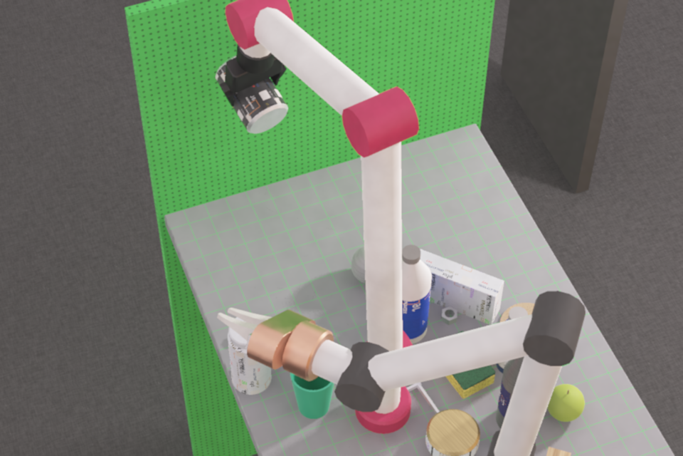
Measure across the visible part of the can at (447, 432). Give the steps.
Real size ≈ 8.4 cm
Endpoints: (426, 432), (479, 432)
Size in pixels = 479 - 426 = 53 px
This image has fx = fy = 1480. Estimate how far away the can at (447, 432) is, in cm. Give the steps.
Distance = focal length * real size / size in pixels = 1480 * 8.4 / 53 = 234.6 cm
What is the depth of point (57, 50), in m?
4.22
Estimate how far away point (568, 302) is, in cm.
186.0
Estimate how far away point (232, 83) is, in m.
2.23
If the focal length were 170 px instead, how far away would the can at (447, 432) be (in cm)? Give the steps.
Distance = focal length * real size / size in pixels = 170 * 8.4 / 53 = 26.9 cm
